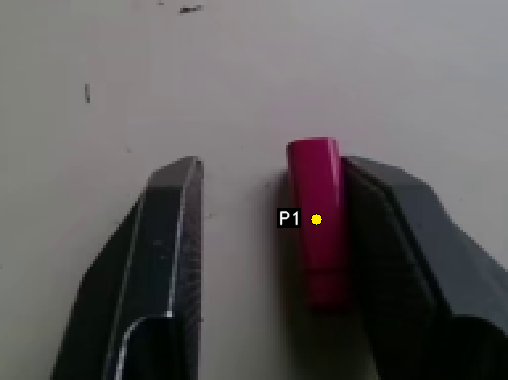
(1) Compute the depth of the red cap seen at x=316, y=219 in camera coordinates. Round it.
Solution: Approx. 3 inches
